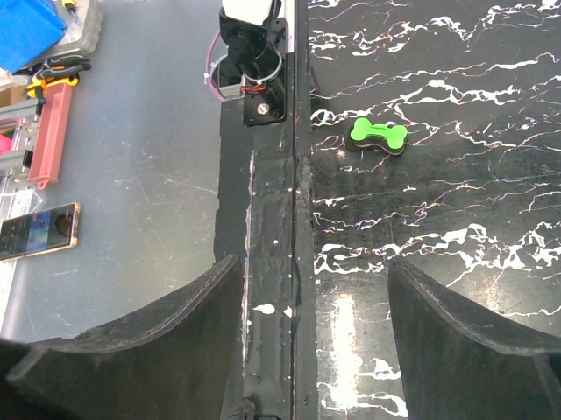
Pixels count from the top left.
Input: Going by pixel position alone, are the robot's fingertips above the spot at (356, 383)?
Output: Yes.
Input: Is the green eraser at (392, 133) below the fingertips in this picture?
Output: No.
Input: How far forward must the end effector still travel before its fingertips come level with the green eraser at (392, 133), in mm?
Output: 319mm more.
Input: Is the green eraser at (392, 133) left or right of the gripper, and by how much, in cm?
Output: Probably 10.7cm to the right.
